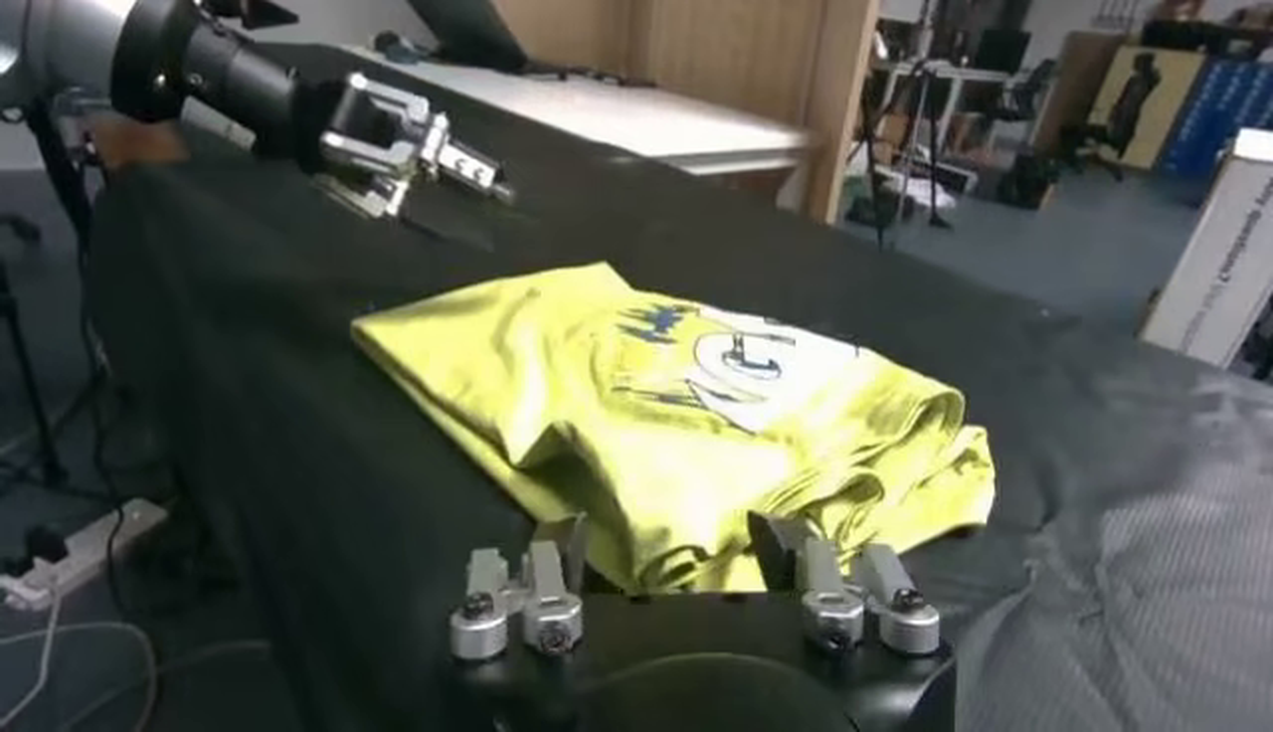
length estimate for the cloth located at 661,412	30 cm.
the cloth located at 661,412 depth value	29 cm.
